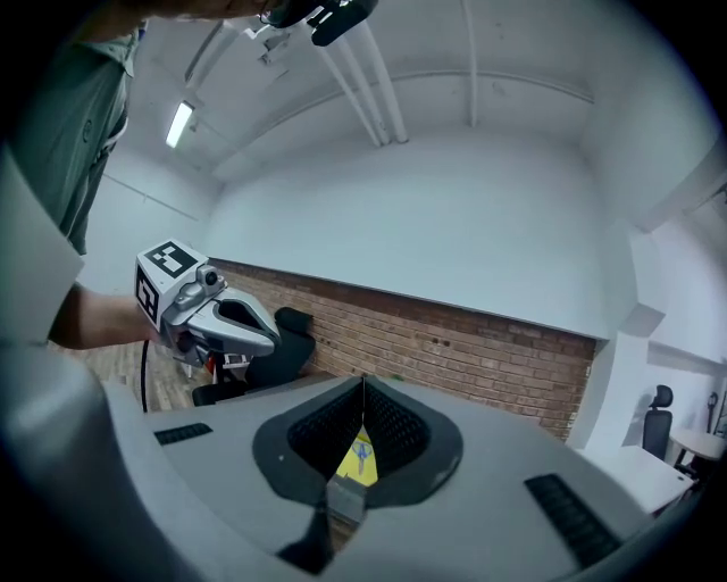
Which is at a greater distance from the camera, the spot at (267, 385) or the spot at (273, 302)?
Answer:
The spot at (273, 302)
Find the distance between the spot at (270, 276) and the camera. In meters, please.
Answer:
1.705 metres
What's the extra depth of the spot at (273, 188) beyond the spot at (462, 182)? In meters, please.
Answer:
0.881 metres
Please tell me the depth of the spot at (410, 166) as seen from the camera. In meters, please.
Answer:
1.171 metres
